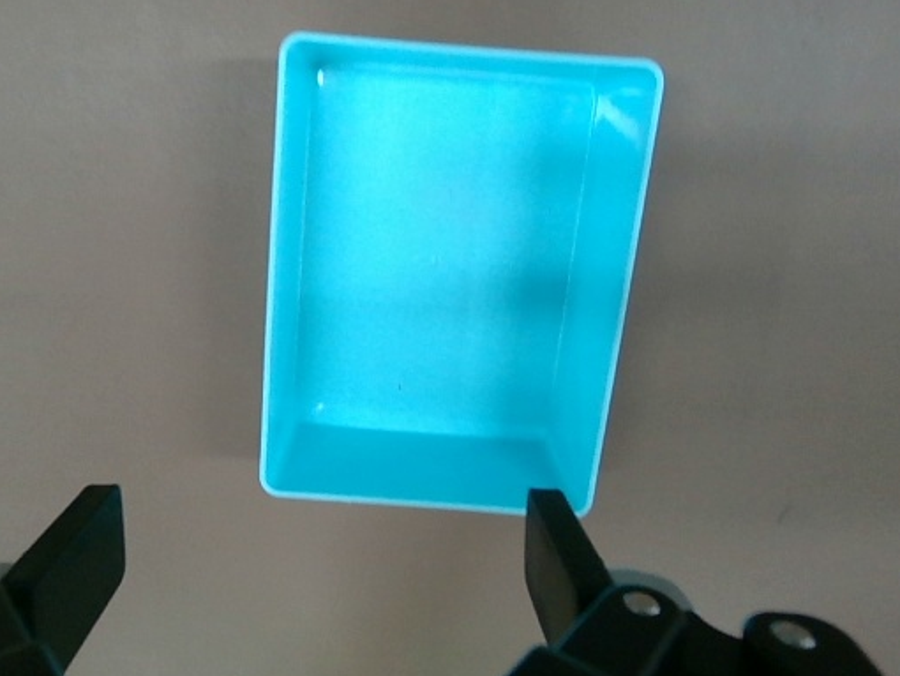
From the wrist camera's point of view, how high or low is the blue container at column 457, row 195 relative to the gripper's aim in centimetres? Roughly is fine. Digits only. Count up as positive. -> +9
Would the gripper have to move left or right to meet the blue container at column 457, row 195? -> right
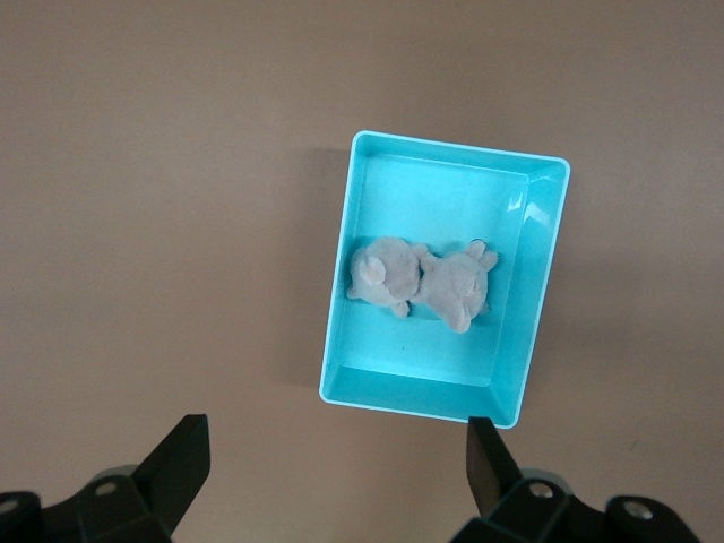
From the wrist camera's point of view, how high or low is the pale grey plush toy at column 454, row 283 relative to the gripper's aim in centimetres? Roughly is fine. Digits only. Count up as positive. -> +2
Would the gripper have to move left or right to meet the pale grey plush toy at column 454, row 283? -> right
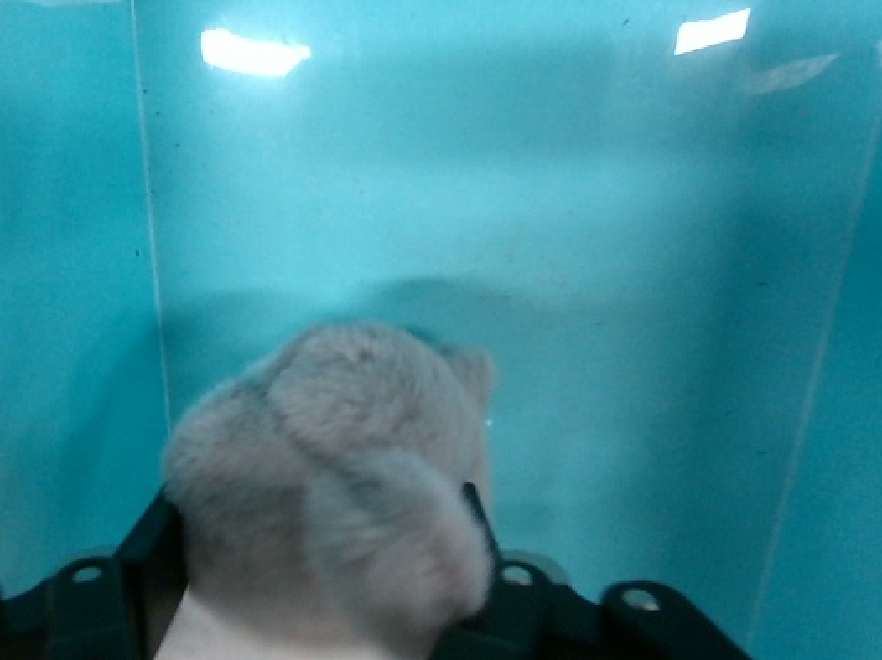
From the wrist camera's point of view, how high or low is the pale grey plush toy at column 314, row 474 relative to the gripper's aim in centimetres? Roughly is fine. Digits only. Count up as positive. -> +3
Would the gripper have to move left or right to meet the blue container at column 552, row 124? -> right
